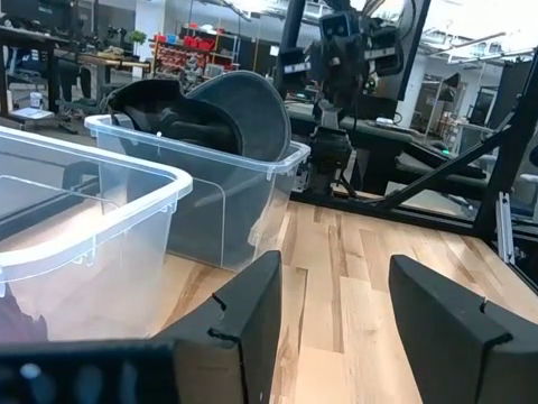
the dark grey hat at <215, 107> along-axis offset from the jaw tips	14 in
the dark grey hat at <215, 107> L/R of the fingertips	Left
